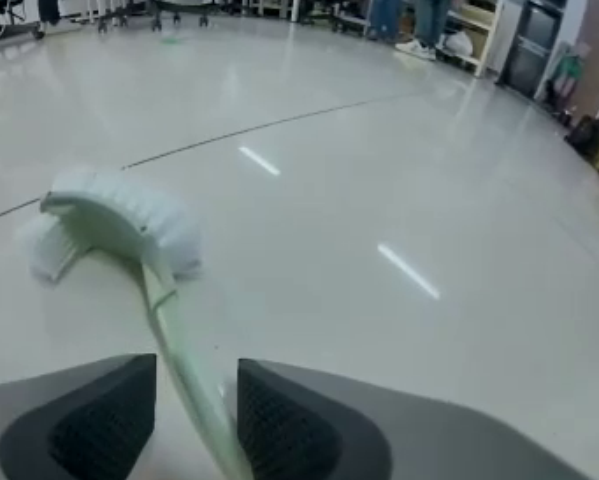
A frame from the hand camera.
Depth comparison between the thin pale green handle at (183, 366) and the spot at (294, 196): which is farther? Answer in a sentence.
The spot at (294, 196) is farther.
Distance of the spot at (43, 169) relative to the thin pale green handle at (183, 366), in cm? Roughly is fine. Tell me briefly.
About 24 cm apart.
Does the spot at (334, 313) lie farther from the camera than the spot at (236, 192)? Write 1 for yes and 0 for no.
0
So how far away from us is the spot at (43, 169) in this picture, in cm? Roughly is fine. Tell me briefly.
Depth: 17 cm.
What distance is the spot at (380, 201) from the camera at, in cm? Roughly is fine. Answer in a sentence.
I'd say 27 cm.
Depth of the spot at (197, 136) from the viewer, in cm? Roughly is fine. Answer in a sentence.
It's 28 cm away.
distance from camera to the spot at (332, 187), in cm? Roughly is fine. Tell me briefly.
About 26 cm from the camera.
